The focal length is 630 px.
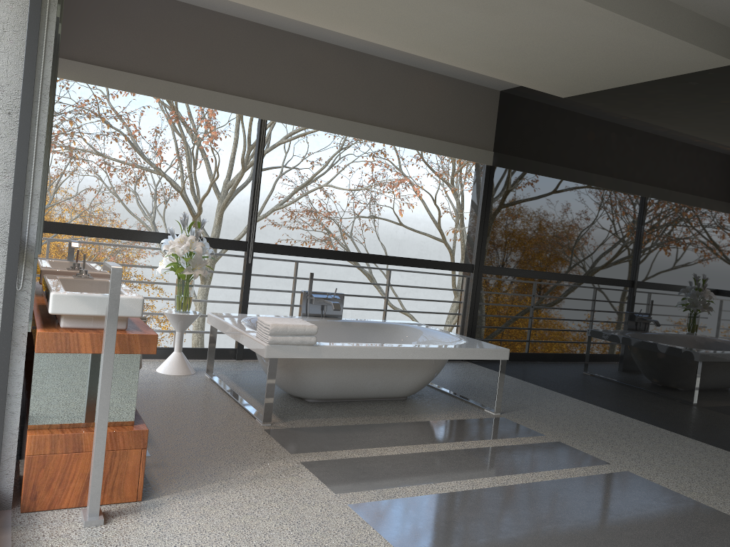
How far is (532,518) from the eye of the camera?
292 centimetres

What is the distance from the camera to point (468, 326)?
275 inches

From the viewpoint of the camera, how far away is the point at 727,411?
4.49 m

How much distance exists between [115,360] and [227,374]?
2555 mm

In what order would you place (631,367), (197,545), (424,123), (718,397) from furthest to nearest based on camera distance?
(424,123) > (631,367) > (718,397) > (197,545)

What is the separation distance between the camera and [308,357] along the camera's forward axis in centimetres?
397

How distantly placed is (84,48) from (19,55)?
2872 mm

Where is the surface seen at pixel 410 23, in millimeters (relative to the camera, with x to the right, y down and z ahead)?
(329, -1750, 4529)

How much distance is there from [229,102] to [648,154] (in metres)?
3.56

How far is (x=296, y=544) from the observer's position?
7.96 ft

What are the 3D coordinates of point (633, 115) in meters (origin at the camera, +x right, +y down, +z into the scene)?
(2.28, -1.29, 5.38)

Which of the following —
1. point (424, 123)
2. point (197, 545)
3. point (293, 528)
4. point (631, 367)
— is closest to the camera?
point (197, 545)

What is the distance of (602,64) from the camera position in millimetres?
4972

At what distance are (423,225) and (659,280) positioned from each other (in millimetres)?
3902

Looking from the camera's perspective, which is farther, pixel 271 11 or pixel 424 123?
pixel 424 123

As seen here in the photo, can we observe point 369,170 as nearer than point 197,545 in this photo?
No

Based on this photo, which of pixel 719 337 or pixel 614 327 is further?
pixel 614 327

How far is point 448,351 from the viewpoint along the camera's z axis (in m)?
4.50

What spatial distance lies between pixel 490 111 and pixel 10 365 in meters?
5.61

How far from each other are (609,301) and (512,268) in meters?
1.25

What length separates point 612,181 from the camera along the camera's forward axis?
551 cm

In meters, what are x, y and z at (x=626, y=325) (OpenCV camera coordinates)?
(2.18, 0.48, 5.28)

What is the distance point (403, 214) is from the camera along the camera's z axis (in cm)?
832
